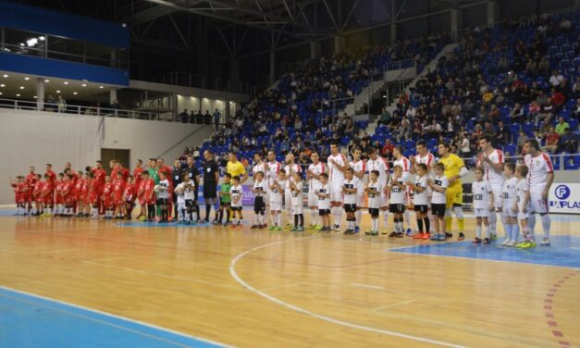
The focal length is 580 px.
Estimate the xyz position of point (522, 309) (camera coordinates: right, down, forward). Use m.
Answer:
(2.40, 1.40, 6.00)

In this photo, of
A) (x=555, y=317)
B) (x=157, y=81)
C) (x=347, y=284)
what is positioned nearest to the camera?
(x=555, y=317)

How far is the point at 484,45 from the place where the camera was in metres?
29.4

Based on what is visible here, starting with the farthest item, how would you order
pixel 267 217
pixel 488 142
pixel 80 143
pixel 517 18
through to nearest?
pixel 80 143
pixel 517 18
pixel 267 217
pixel 488 142

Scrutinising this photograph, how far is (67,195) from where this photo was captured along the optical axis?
22938 millimetres

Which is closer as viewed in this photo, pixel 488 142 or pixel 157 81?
pixel 488 142

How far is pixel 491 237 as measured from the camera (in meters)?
12.9

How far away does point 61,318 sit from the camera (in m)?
5.61

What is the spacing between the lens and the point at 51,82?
37.4 metres

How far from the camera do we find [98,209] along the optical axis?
72.6 feet

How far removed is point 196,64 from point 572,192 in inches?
1299

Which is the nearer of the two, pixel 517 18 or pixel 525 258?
pixel 525 258

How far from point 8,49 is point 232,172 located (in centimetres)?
2331

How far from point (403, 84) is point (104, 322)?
3029 cm

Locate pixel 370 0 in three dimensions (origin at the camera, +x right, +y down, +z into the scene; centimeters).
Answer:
(556, -1198, 4012)

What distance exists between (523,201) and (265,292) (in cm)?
710

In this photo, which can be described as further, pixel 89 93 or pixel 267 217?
pixel 89 93

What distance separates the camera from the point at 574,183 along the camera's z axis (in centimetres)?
2030

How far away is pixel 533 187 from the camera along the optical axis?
38.0 feet

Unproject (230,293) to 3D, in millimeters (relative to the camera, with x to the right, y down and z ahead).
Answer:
(-700, 1417, 6871)

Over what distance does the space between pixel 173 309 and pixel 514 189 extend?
8.31 metres

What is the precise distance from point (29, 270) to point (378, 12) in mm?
34777

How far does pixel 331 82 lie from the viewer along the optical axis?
37250 millimetres
